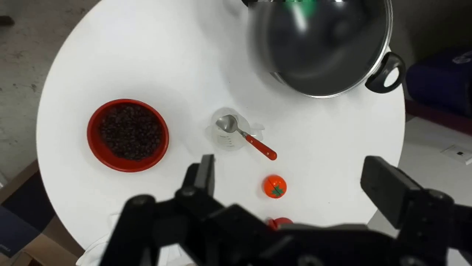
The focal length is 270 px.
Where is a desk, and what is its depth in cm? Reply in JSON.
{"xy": [166, 62], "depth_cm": 57.1}
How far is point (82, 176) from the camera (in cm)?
62.3
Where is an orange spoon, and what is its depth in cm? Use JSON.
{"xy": [252, 140], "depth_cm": 56.1}
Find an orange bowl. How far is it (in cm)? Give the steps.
Position in the image: (111, 157)
Endpoints: (87, 135), (168, 135)
Apparent size = 168 - 87 = 81 px
True size ≈ 15.9 cm
Distance from the camera = focal length · true size / apparent size = 270 · 15.9 / 81 = 53.0 cm
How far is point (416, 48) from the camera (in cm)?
157.2
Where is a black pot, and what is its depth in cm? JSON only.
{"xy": [332, 48], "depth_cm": 61.2}
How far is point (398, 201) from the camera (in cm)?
12.8
